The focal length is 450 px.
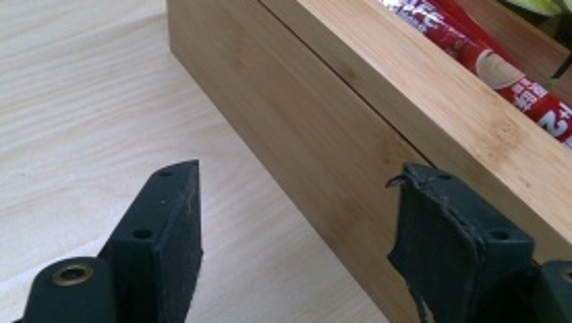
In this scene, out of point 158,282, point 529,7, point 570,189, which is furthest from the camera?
point 529,7

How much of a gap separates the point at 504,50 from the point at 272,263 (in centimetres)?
11.8

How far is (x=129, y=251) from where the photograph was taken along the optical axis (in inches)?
2.79

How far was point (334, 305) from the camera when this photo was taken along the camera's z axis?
16.9cm

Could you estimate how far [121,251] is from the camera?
0.233 feet

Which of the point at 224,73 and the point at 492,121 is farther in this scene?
the point at 224,73

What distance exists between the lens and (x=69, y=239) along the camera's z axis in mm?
170

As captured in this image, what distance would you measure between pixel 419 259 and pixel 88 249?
0.131 m

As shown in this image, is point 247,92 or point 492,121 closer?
point 492,121

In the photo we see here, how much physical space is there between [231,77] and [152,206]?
4.85 inches

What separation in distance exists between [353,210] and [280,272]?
0.040 metres

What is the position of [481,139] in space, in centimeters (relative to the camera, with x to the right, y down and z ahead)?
(4.7, -0.5, 11.1)

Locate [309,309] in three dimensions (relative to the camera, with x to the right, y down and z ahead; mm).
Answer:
(9, 56, 167)

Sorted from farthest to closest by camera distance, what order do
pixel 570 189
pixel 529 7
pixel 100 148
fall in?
pixel 100 148, pixel 529 7, pixel 570 189

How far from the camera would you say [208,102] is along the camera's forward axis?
0.738 ft

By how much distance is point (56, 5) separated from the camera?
25.8cm

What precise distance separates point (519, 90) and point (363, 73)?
1.91 inches

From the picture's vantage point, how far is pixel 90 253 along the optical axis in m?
0.168

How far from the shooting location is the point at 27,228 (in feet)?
0.560

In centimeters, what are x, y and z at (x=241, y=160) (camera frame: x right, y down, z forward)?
(-2.1, 0.0, 20.6)

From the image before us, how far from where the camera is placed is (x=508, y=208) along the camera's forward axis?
0.345ft

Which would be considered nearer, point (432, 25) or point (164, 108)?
point (432, 25)

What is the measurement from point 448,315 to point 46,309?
0.066 m
